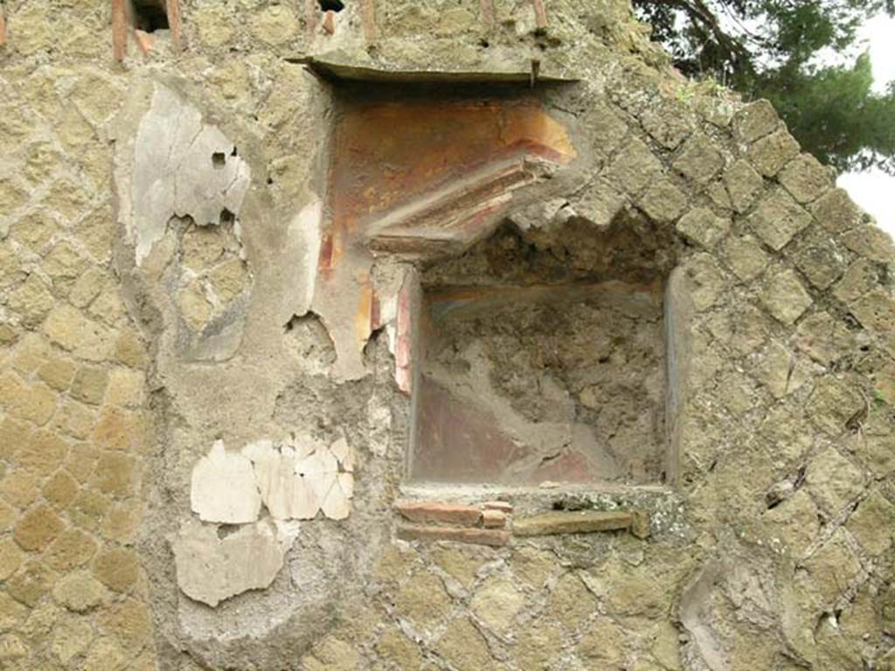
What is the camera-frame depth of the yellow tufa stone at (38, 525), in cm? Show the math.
Edge pixels: (19, 545), (55, 512)
Actual span across the view ≈ 14.5 cm
Apparent span = √((55 - 19)² + (545 - 512)²) = 49 px
Focal length ≈ 1030 px
Depth = focal length × actual span / apparent span = 1030 × 14.5 / 49 = 304.8 cm
